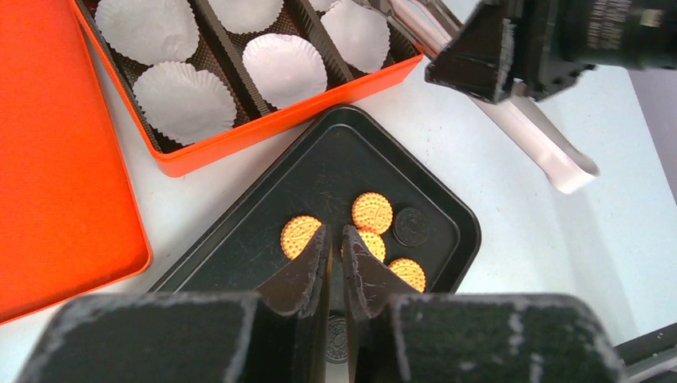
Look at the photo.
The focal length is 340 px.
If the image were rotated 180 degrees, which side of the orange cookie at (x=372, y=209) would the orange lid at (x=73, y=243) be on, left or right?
right
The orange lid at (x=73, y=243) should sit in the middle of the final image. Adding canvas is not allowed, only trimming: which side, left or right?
right
